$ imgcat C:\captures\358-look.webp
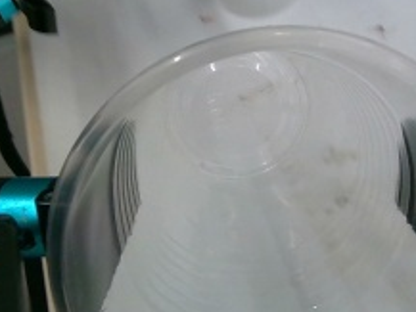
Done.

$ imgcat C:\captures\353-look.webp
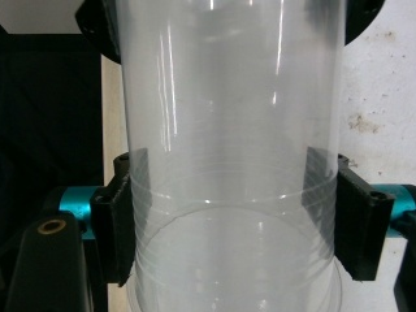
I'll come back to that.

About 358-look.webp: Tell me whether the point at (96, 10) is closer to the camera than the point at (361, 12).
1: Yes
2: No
2
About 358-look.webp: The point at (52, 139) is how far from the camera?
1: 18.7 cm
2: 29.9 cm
2
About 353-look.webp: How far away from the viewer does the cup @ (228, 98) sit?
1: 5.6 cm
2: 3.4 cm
1
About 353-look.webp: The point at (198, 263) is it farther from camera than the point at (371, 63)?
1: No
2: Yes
1
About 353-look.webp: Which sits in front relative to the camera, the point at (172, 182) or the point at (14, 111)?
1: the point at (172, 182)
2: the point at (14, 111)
1
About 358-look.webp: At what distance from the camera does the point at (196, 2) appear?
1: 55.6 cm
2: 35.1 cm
2
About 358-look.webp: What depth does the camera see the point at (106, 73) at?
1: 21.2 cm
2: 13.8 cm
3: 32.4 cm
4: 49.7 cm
3
